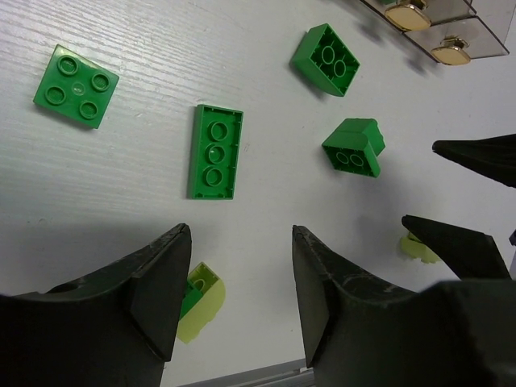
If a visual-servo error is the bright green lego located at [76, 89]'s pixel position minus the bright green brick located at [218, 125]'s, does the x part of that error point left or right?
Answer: left
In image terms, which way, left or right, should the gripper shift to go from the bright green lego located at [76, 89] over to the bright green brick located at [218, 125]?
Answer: right
